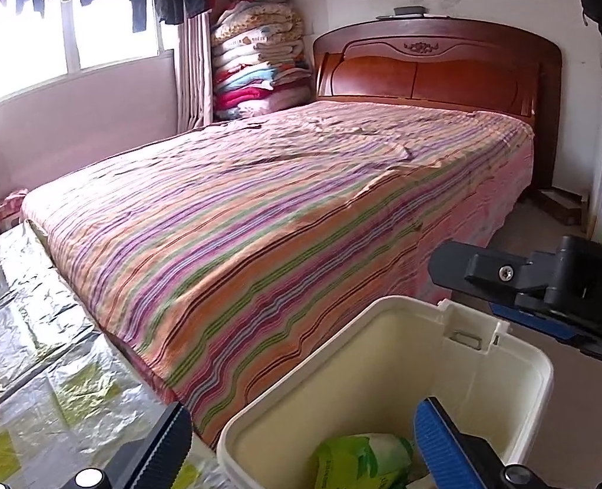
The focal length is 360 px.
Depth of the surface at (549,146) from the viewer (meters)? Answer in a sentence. The surface at (549,146) is at a depth of 1.59 m.
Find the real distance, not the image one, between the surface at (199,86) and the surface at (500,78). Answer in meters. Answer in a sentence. Taking depth into account, the surface at (199,86) and the surface at (500,78) are 2.10 m apart.
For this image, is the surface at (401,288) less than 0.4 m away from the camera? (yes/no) No.
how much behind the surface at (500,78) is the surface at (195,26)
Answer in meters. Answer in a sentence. Seen from the camera, the surface at (195,26) lies further off than the surface at (500,78) by about 0.80 m.
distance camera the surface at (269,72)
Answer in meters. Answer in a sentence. Seen from the camera, the surface at (269,72) lies at a depth of 2.32 m.
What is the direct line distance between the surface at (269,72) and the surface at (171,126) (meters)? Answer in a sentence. The Euclidean distance from the surface at (269,72) to the surface at (171,126) measures 0.97 m.
